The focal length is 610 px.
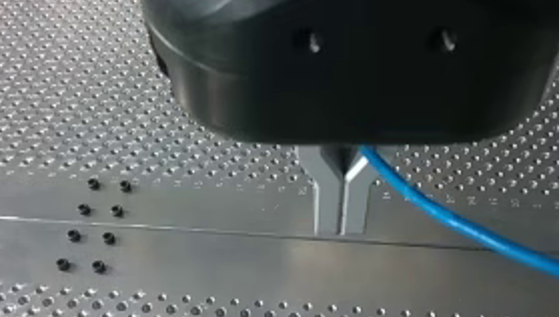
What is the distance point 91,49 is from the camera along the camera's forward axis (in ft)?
2.380

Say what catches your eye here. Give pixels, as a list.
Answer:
- blue cable (505, 251)

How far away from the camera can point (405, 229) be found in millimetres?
544

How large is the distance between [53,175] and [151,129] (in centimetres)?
10.6

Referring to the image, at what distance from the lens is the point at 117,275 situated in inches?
20.12

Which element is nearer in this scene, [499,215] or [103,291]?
[103,291]

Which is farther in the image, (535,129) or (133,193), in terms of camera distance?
(535,129)

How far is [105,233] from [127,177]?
6.9cm

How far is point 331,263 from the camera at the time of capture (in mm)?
519

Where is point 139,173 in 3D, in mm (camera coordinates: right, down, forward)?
(-135, 15, 591)

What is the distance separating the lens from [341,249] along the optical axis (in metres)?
0.529

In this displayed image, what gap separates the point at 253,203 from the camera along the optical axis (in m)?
0.565

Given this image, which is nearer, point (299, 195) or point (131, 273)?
point (131, 273)

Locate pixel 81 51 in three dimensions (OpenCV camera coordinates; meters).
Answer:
(-0.230, -0.124, 0.722)

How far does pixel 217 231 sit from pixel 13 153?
22.8cm

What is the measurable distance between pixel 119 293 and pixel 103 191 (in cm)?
11.4

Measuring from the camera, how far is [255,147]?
0.619 m

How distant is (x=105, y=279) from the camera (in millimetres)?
509
